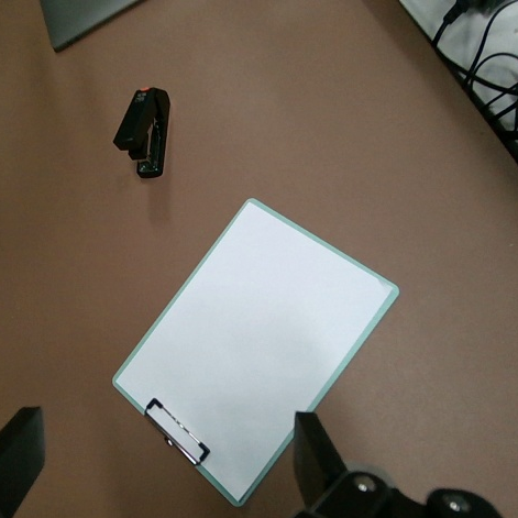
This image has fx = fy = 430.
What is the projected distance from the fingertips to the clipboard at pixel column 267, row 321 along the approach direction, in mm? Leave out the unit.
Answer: 350
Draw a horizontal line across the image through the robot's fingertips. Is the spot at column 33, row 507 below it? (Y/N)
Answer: Y.
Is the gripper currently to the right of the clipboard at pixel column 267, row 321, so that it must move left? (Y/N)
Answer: N.
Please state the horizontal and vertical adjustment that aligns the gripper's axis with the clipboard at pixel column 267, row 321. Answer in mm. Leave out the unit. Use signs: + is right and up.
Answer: 96, -49
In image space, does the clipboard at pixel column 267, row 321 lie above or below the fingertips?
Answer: Above.
